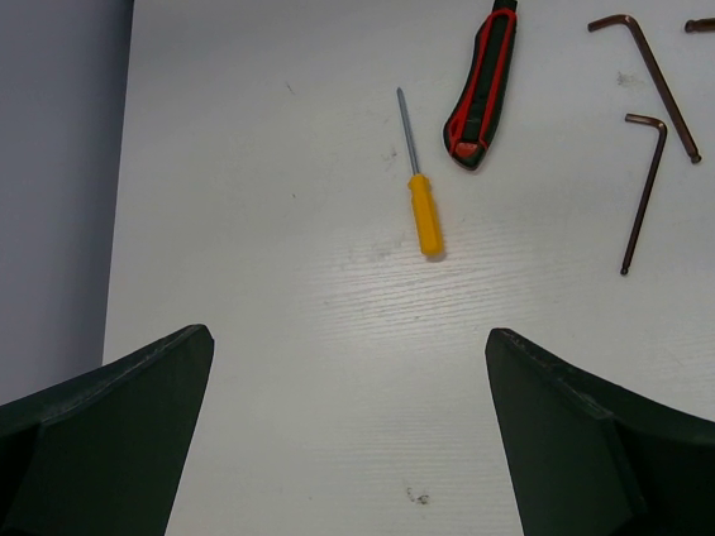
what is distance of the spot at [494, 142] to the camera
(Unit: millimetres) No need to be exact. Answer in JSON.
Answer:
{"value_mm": 405}
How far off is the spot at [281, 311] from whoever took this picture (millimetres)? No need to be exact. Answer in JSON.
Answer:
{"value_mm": 415}
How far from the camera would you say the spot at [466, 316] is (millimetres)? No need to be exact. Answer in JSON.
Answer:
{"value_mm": 370}
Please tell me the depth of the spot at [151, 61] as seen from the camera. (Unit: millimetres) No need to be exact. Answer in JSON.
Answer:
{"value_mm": 548}
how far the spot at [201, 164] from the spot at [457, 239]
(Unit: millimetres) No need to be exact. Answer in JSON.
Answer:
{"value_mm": 261}
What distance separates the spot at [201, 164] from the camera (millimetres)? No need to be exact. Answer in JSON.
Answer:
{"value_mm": 485}
